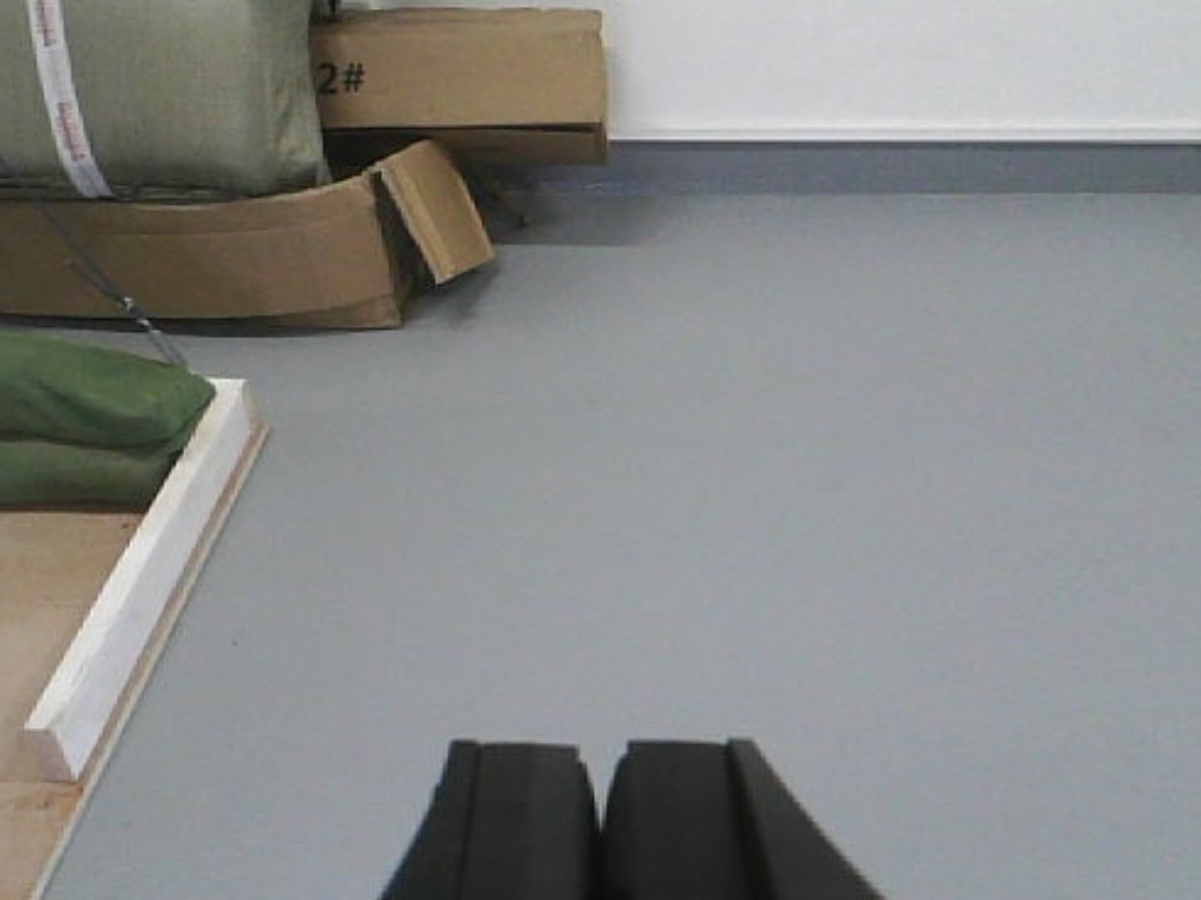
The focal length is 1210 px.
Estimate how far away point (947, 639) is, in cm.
142.6
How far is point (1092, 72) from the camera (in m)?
2.29
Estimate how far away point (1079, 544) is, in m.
1.56
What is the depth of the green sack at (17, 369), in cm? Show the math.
Physical span ≈ 13.3 cm
Endpoints: (14, 434), (19, 334)
Span in pixels = sqrt((19 - 14)^2 + (434 - 334)^2) = 100 px
Depth = focal length * physical span / span in pixels = 1210 * 13.3 / 100 = 160.9 cm
